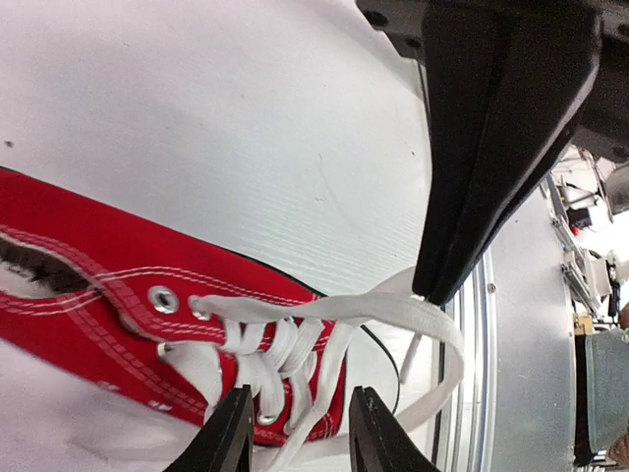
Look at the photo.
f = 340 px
> Give me the range from the camera to the spot at (271, 227). (in mm) Digits only.
202
> Estimate the camera's range to the spot at (127, 143). (in mm) Digits only.
162
> Distance of the spot at (589, 180) from the lens, in mm? Digits only.
2690
> Which of the spot at (384, 255) and the spot at (40, 284) is the camera farther from?
spot at (384, 255)
> Find the real distance, not the image one, between the spot at (589, 180) and the spot at (127, 143). (in mm) Digits only.
4063
> How distant is the spot at (96, 350) from the spot at (118, 343), in mm? Digits only.
7
